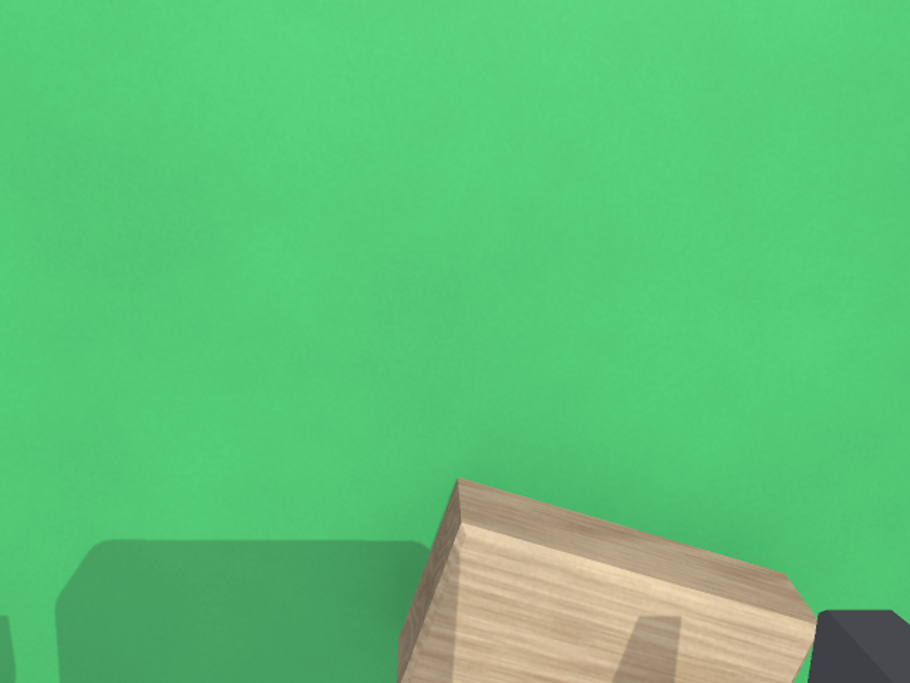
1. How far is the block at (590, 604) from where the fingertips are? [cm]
6.0 centimetres.
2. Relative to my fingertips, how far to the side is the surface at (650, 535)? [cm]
4.8 centimetres to the right.
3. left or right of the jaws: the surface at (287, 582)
Left.
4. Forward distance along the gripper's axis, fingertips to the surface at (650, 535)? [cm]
5.9 centimetres.
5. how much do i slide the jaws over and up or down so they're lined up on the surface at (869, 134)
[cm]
7.9 centimetres to the right, 4.9 centimetres up.
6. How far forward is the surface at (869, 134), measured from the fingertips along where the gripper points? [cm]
6.1 centimetres.
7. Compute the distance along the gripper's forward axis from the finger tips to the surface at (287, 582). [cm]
6.0 centimetres.
